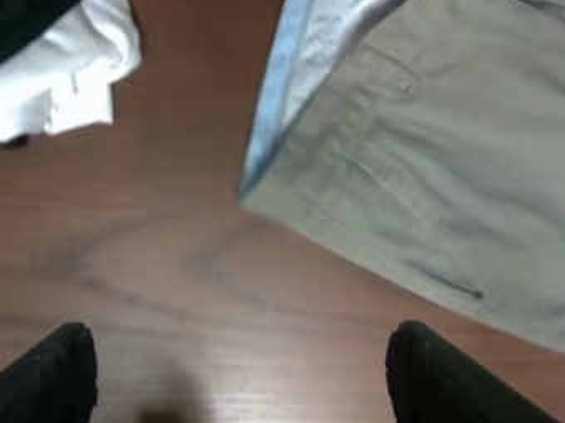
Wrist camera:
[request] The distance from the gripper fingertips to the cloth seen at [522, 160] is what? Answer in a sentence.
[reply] Measured from the fingertips, the cloth seen at [522, 160] is 0.347 metres away.
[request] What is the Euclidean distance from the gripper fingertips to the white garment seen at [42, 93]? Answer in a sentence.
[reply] The distance from the fingertips to the white garment seen at [42, 93] is 0.258 metres.
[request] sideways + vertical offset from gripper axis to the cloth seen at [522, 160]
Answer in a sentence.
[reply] The in-plane displacement from the gripper axis to the cloth seen at [522, 160] amounts to 0.197 metres right and 0.094 metres down.
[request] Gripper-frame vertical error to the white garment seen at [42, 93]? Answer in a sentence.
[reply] The up/down move of the end effector in its own frame that lines it up with the white garment seen at [42, 93] is 0.031 metres down.
